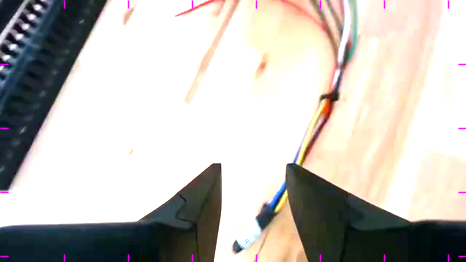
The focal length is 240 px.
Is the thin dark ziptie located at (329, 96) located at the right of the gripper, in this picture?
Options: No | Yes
Yes
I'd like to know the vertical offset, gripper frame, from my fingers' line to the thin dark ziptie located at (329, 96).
Up: 2 cm.
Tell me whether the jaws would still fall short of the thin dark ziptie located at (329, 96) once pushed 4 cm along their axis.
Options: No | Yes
Yes
